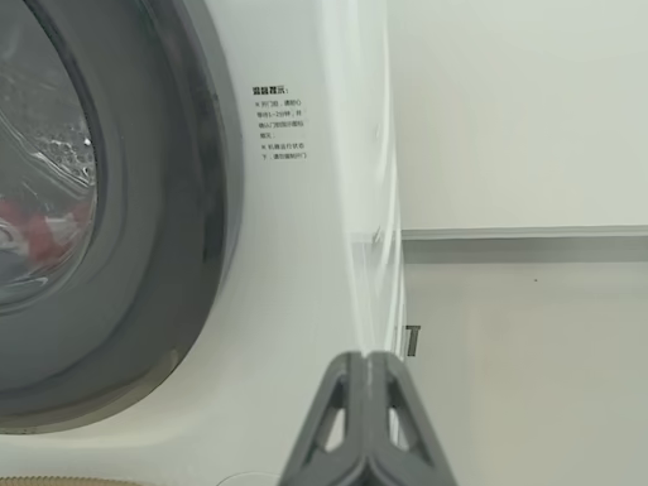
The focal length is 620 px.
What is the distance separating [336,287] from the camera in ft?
1.345

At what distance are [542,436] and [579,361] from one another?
6.04 inches

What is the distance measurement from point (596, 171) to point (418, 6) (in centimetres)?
35.5

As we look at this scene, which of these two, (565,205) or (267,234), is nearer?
(267,234)

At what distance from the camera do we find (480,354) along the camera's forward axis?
0.833 m

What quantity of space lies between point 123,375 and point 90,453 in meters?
0.148

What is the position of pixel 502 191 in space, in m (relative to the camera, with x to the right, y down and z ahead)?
(0.276, -0.079, 0.965)

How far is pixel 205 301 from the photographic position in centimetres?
38.0

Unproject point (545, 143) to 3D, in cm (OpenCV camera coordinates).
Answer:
(32.3, -14.4, 91.7)

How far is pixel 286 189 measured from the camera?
1.252ft

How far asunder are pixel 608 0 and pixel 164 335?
28.48 inches

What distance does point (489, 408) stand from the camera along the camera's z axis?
28.90 inches

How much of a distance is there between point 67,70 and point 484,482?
0.544 m

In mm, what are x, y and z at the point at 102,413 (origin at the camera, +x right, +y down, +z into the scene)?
(-159, 123, 442)

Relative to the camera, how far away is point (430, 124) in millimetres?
927

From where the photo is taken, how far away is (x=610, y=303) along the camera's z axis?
0.904m

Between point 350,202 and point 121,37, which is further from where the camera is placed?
point 350,202

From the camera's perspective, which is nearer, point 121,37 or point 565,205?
point 121,37

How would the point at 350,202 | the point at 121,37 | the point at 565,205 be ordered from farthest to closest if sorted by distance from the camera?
the point at 565,205, the point at 350,202, the point at 121,37

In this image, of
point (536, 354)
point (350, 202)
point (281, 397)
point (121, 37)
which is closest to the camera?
point (121, 37)

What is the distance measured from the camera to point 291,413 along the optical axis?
0.467m

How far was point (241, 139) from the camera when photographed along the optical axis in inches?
14.50

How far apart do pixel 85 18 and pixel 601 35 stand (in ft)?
2.351
